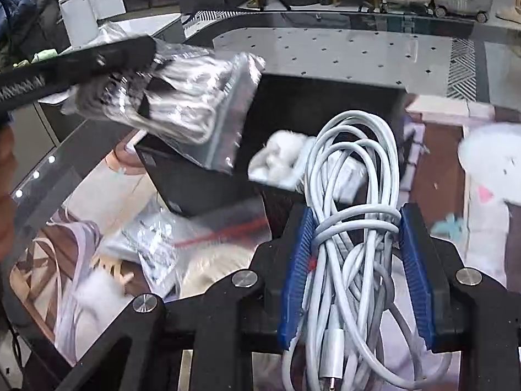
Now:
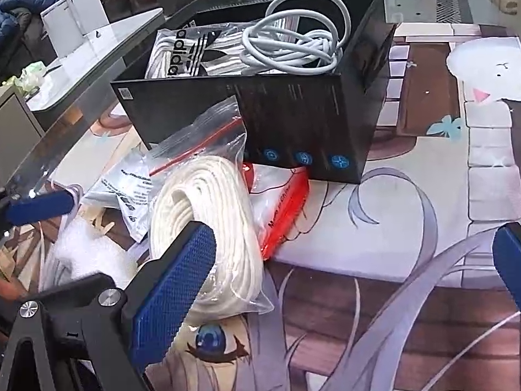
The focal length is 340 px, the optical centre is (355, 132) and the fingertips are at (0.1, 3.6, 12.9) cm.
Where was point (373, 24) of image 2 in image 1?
[399, 115]
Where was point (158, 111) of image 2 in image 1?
[183, 183]
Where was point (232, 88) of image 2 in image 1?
[261, 190]
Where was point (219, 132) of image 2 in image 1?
[247, 226]
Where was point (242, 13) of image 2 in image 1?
[274, 85]
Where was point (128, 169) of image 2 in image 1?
[146, 221]
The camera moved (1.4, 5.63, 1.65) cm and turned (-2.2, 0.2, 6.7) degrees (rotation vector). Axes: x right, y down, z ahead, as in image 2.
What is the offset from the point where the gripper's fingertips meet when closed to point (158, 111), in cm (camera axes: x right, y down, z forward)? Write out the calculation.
Same point in image 1: (183, 183)
Lens distortion: too large to triangulate
Estimated depth ~ 20.0 cm
Right of the camera ~ -13.2 cm
Down from the camera ~ -1.4 cm
Offset = (right, down, depth) - fingertips = (-13.2, -1.4, 20.0) - (0.1, 3.6, 12.9) = (-13.3, -5.0, 7.1) cm
Between the fingers? no
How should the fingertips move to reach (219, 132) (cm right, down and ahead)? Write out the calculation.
Same point in image 1: (247, 226)
Lens distortion: too large to triangulate
Estimated depth ~ 17.2 cm
Right of the camera ~ -7.3 cm
Down from the camera ~ 0.0 cm
Offset = (right, down, depth) - fingertips = (-7.3, 0.0, 17.2) - (0.1, 3.6, 12.9) = (-7.4, -3.6, 4.3) cm
Between the fingers? no
